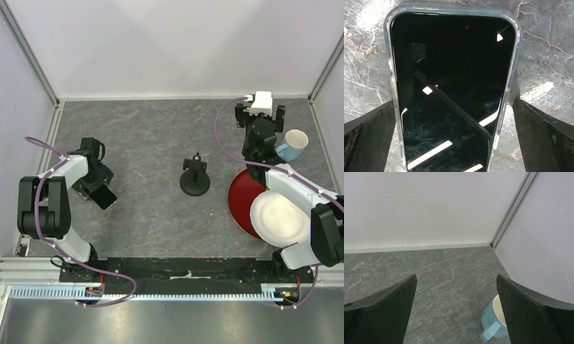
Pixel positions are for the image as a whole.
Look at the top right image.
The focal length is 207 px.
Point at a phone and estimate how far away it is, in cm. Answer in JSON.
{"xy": [452, 95], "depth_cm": 13.9}
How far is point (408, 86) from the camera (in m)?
0.136
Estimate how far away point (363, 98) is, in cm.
15.0
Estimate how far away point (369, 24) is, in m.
0.122
